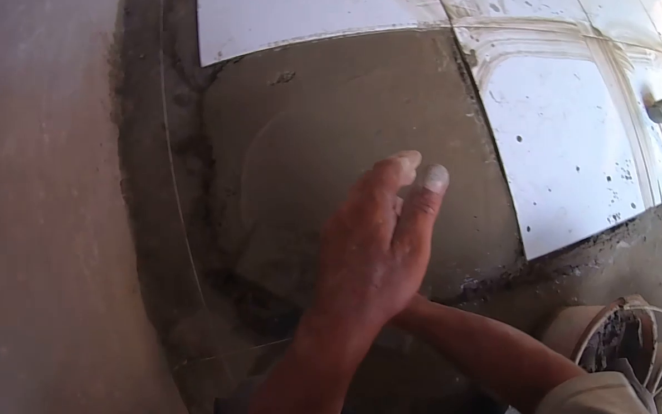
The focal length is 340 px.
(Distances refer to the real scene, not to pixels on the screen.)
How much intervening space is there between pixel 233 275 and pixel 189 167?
21.3cm

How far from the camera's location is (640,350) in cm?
44.1

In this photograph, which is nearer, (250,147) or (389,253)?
(389,253)

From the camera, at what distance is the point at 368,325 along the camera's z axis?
7.92 inches

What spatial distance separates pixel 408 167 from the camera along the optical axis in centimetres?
25.5

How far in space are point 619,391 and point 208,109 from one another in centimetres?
69.3

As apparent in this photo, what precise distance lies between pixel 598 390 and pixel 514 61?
656 millimetres

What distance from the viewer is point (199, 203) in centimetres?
56.6

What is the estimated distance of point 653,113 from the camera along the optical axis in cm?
63.1

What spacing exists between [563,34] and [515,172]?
0.439m

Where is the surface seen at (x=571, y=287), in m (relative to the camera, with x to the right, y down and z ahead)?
(0.531, 0.171, 0.609)

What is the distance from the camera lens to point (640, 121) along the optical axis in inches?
25.25

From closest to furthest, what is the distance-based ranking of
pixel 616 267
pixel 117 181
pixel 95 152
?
pixel 95 152, pixel 117 181, pixel 616 267

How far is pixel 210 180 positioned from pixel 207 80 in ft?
0.634

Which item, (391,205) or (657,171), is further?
(657,171)

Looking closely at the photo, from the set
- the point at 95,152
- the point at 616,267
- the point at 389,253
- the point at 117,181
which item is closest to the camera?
the point at 389,253

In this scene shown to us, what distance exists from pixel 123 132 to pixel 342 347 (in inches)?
24.76

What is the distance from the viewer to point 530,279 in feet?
1.898

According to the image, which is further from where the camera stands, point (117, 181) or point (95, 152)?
point (117, 181)

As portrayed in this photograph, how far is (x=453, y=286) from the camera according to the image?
0.560 m

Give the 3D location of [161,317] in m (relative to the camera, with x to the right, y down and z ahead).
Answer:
(-0.305, 0.184, 0.531)

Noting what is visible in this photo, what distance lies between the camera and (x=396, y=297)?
0.204 metres

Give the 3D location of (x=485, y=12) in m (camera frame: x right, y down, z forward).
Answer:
(0.329, -0.451, 0.630)
